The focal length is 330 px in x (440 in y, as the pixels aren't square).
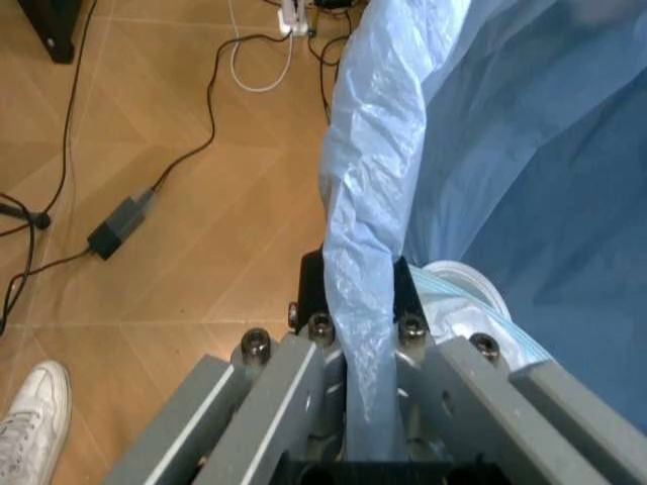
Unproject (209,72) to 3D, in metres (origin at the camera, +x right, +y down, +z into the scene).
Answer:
(-0.359, -0.405, 1.027)

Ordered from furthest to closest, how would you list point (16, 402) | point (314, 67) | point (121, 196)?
1. point (314, 67)
2. point (121, 196)
3. point (16, 402)

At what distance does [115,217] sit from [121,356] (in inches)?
10.08

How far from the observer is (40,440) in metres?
0.62

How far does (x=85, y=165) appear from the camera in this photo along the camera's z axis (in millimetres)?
874

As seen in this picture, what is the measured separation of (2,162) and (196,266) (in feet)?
1.86

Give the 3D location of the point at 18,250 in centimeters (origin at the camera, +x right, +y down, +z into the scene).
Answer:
(-74.1, 1.3, 78.3)

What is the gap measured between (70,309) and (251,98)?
638 millimetres

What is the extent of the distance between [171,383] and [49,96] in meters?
0.74

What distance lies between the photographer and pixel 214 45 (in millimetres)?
1066

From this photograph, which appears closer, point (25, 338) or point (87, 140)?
point (25, 338)

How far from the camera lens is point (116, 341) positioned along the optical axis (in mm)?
740

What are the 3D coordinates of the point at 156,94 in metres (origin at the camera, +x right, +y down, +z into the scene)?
(-0.504, -0.336, 0.976)

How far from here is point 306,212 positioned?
902 millimetres

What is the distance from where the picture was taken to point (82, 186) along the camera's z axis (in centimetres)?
85.3

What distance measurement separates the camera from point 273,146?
962 mm

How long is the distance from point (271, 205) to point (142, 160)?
37.3 centimetres

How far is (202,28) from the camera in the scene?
1085mm

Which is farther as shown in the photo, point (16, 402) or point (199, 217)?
point (199, 217)

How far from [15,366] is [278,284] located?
1.912ft

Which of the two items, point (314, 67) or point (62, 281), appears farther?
point (314, 67)

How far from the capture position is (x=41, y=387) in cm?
64.9

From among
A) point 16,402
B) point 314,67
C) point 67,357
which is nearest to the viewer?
point 16,402
